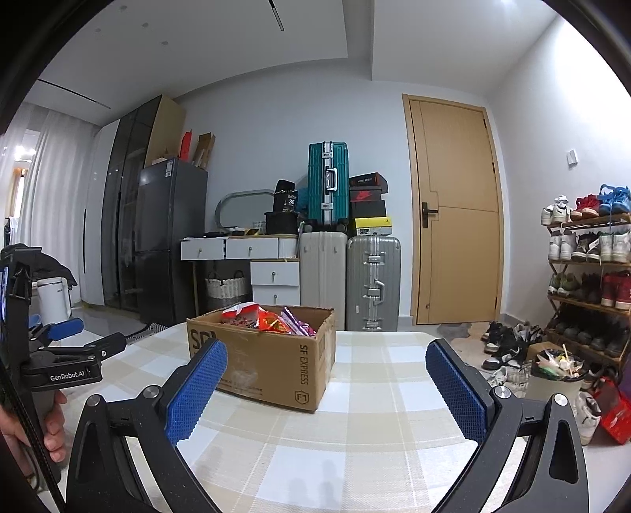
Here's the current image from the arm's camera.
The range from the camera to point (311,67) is 1.95 metres.
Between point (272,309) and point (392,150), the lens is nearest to point (272,309).
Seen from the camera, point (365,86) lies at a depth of 1.95 metres.
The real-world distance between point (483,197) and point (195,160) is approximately 2.97 metres.
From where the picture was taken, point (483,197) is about 2.00 metres away.
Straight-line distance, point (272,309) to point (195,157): 2.40 metres.
